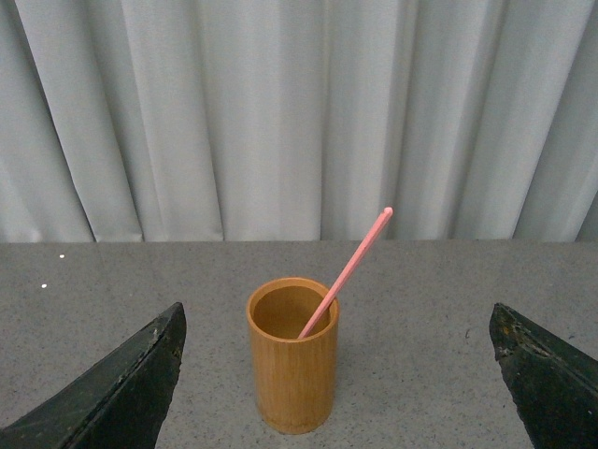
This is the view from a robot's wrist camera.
In the wrist camera view, aligning the jaws with the holder near column 291, row 366 takes a move of 15 millimeters to the left and 181 millimeters down.
For the fingers to line up with the chopstick near column 348, row 271, the hand should shift 32 millimeters to the right.
